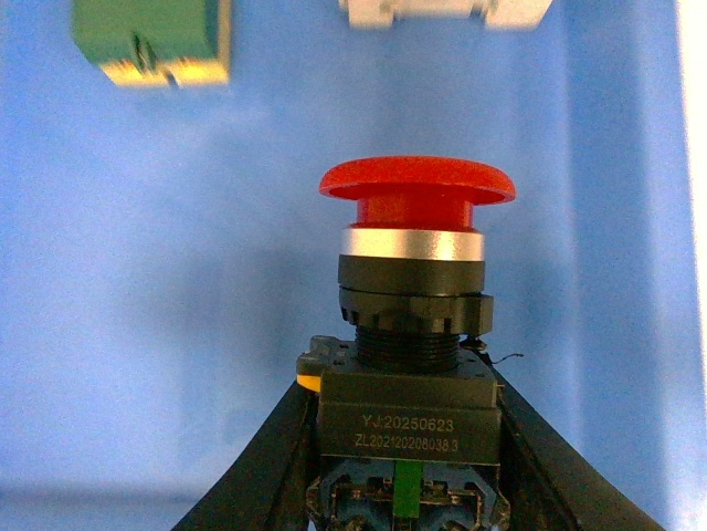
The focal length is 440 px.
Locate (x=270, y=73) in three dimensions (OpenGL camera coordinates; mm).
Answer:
(-31, 75, -166)

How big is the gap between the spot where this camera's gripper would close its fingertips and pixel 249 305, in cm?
7.1

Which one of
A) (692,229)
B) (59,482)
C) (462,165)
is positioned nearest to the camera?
(462,165)

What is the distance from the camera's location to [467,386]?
0.243ft

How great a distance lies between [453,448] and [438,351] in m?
0.02

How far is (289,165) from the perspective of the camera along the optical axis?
0.16 metres

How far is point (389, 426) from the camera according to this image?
7.4 cm

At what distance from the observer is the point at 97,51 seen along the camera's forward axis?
0.14 m

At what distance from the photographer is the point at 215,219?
160mm

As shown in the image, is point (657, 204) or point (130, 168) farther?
point (130, 168)

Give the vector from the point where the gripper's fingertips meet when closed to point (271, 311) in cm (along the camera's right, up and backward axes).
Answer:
(-3.7, 0.8, -5.3)

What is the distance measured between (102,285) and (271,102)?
9.1 cm

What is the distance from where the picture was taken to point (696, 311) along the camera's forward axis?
0.13 meters

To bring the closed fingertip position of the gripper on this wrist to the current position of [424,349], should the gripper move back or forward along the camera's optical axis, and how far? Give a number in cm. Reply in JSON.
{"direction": "back", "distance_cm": 2.4}

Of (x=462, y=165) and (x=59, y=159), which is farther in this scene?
(x=59, y=159)

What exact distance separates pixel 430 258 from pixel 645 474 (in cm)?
10.9

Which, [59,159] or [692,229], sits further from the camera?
[59,159]

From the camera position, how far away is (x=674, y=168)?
13.2 cm

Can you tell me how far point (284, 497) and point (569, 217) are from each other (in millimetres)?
140

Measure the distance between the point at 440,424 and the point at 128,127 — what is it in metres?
0.16

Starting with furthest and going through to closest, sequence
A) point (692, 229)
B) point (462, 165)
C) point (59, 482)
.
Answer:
point (59, 482) → point (692, 229) → point (462, 165)

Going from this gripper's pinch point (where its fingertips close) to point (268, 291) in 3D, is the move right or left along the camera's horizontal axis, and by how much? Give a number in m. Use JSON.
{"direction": "left", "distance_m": 0.038}

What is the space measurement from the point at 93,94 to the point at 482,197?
158 mm

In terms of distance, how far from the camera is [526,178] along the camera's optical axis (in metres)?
0.16

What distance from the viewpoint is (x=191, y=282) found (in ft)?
0.52

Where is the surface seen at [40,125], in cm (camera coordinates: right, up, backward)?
(-11.7, 5.5, -16.4)

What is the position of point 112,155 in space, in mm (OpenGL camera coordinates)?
(-90, 43, -163)
